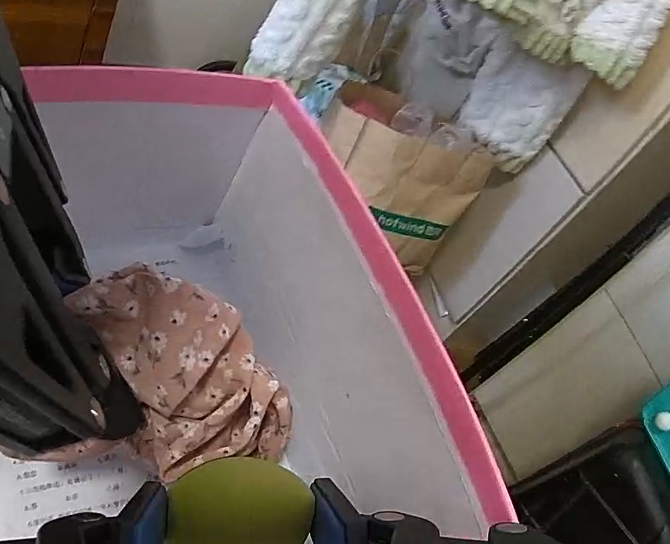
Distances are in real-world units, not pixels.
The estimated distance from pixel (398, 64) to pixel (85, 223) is 1193 mm.
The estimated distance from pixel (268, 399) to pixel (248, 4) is 1281 mm.
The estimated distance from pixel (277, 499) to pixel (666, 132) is 968 mm.
